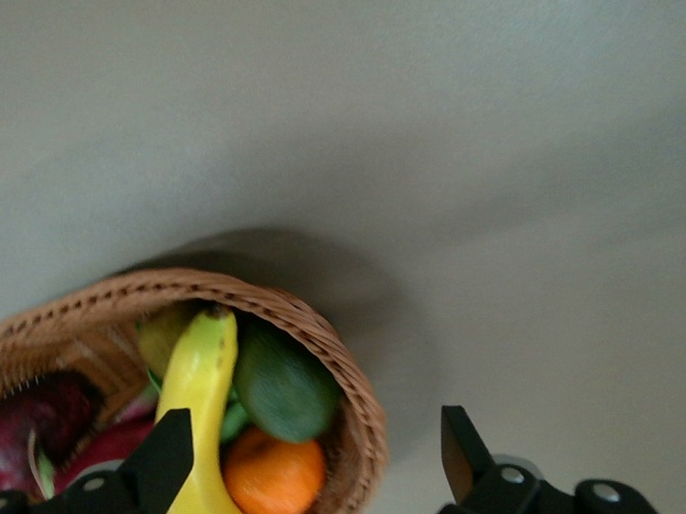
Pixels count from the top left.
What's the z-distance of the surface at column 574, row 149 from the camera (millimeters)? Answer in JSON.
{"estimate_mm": 260}
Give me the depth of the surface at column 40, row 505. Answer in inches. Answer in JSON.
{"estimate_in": 4.1}
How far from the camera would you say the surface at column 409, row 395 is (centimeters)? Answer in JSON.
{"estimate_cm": 33.7}
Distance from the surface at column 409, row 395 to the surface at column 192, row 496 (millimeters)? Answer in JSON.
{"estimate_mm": 168}
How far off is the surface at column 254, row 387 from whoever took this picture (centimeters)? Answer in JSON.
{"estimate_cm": 26.3}
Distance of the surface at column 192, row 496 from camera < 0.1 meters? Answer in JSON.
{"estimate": false}
